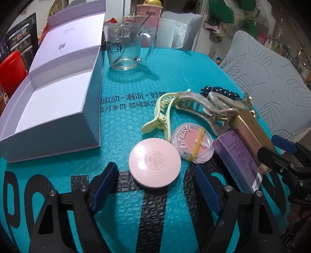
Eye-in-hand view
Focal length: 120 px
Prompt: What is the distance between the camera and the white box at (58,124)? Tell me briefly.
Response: Close to 8 cm.

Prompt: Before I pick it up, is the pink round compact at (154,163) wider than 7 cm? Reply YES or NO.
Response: NO.

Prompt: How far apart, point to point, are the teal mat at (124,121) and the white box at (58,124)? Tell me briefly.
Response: Around 9 cm.

